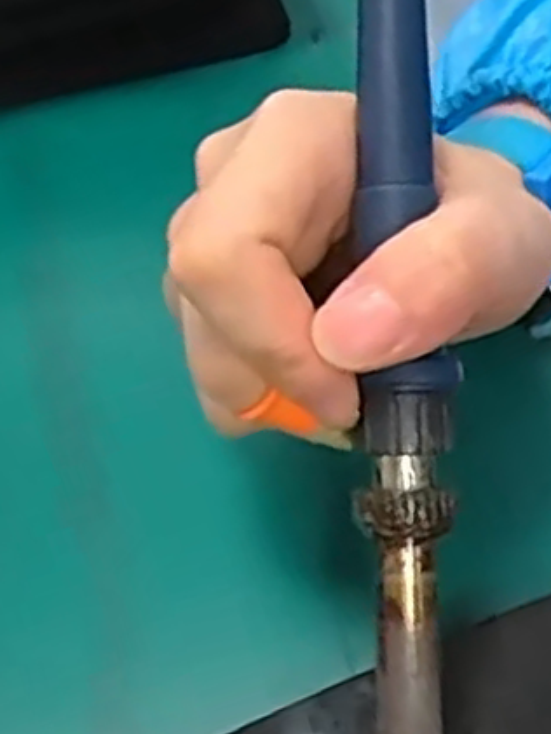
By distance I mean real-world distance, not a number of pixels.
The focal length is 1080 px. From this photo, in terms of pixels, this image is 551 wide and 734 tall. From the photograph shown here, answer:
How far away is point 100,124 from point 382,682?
25.0 cm

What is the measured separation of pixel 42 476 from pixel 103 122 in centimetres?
15.2

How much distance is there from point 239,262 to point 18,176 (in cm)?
23.3

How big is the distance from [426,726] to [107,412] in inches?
10.81

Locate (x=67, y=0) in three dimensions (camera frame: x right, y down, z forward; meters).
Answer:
(-0.070, -0.123, 0.354)

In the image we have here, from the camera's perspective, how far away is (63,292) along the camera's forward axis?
43.0cm

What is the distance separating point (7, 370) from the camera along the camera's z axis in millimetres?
438

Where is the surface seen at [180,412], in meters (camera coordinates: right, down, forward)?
(-0.040, 0.018, 0.465)

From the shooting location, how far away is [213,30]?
1.235 feet

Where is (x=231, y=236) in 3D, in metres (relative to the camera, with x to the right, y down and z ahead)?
(-0.008, -0.023, 0.186)

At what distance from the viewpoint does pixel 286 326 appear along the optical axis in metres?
0.193

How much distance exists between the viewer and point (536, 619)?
0.812 feet

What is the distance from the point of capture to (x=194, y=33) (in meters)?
0.376

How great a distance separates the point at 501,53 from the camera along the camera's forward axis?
29.2 cm

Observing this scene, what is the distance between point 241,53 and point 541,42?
13.3 centimetres

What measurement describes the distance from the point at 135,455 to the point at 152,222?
0.103m

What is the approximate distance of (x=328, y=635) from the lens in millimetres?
487

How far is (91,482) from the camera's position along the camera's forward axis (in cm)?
46.4
